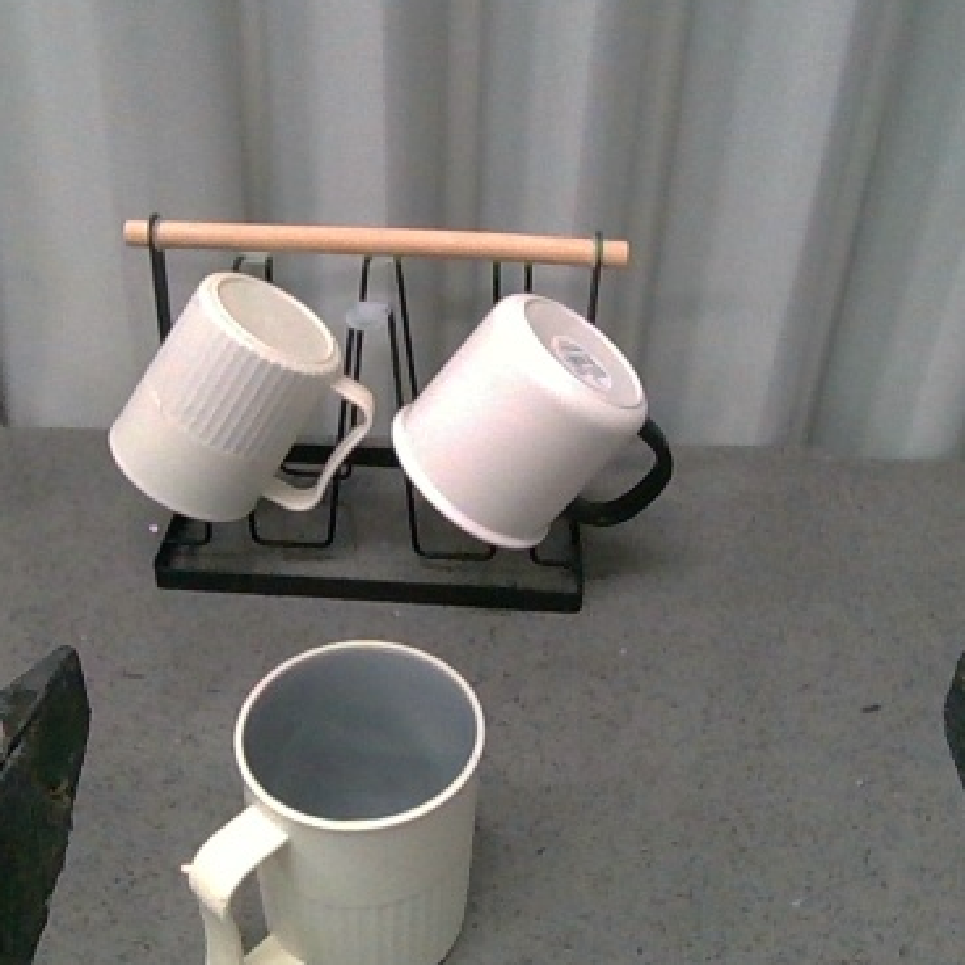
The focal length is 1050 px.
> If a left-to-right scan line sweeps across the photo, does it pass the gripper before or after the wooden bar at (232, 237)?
after
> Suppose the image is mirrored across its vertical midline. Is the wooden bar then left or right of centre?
right
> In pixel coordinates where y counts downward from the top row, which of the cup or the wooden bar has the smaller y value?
the wooden bar
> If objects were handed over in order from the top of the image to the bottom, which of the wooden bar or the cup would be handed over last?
the cup
